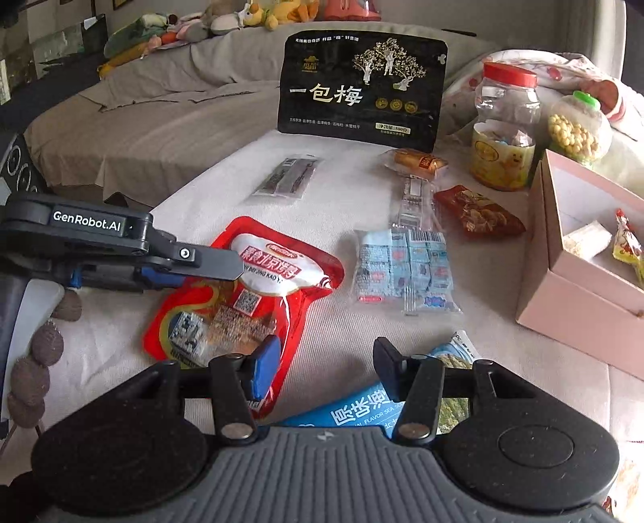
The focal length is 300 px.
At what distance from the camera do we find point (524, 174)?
0.281 m

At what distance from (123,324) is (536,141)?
0.447 meters

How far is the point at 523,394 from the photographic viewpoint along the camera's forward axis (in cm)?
6.5

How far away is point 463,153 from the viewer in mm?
364

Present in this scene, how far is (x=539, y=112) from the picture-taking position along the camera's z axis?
0.231 m

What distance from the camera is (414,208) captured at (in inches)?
10.24

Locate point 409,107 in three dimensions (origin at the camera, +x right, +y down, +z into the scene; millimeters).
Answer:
(107, -213, 335)

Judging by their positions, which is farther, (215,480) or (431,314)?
(431,314)

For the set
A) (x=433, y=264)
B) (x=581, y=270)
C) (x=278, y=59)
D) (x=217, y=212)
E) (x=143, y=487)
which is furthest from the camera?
(x=278, y=59)

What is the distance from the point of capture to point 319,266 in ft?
0.657

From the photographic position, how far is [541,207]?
19.6 centimetres

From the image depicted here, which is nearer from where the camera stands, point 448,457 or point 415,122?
point 448,457

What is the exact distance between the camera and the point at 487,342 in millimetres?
171

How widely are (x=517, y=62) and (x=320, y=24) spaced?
80.9cm

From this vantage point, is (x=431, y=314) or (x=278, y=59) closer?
(x=431, y=314)

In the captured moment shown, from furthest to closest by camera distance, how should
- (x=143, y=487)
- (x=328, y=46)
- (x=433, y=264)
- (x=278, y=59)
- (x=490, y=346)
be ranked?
(x=278, y=59)
(x=328, y=46)
(x=433, y=264)
(x=490, y=346)
(x=143, y=487)

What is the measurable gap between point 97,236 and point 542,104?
426 millimetres

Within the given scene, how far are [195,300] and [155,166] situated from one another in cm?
66.6

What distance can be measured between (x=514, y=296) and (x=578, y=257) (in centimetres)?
7.7

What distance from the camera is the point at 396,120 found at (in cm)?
35.1

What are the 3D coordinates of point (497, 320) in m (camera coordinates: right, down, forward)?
(0.119, 0.033, 0.182)

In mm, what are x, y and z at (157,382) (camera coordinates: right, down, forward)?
(-50, 33, 74)

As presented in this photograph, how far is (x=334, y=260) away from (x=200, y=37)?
4.555ft
